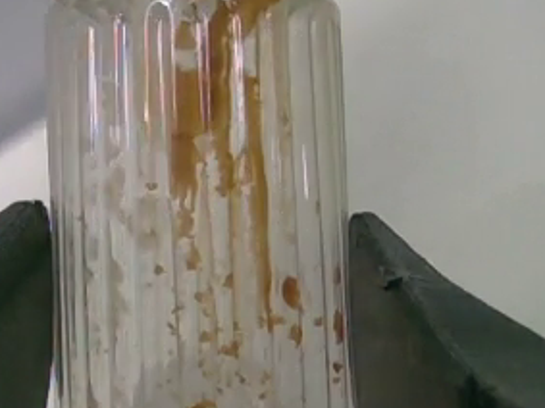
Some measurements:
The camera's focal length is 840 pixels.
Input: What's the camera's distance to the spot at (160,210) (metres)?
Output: 0.121 metres.
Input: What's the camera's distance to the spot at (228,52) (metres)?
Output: 0.120 metres.
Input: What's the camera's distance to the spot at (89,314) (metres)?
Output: 0.125 metres.
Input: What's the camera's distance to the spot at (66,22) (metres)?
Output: 0.127 metres.
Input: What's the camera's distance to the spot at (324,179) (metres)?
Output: 0.129 metres.
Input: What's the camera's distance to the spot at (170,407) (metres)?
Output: 0.120 metres.
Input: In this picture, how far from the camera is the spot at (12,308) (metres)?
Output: 0.115 metres.
